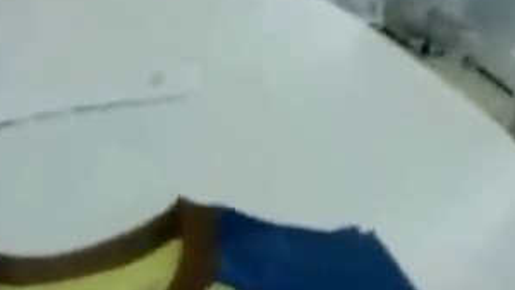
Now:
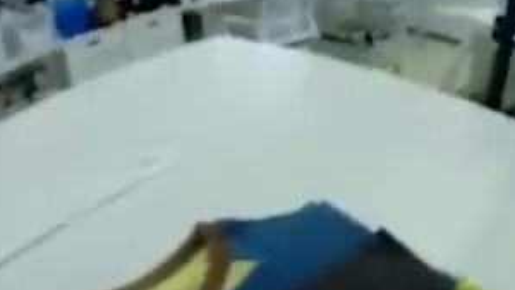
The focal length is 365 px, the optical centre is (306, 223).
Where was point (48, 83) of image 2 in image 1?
out of view
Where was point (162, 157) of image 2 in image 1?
[172, 80]
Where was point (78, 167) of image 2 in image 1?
[67, 56]
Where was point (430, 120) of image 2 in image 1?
[500, 169]
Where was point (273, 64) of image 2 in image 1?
[342, 33]
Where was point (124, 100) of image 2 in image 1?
[159, 1]
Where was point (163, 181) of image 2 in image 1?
[160, 112]
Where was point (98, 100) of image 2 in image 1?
out of view
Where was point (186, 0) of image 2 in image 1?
out of view
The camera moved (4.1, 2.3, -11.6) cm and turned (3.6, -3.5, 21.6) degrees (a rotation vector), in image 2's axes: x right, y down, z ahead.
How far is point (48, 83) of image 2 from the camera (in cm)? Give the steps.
In image 1: out of view, so can't triangulate
Estimated depth ≈ 317.5 cm
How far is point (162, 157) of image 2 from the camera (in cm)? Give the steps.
In image 1: (172, 80)
Lens distortion: too large to triangulate
Estimated depth ≈ 44.2 cm
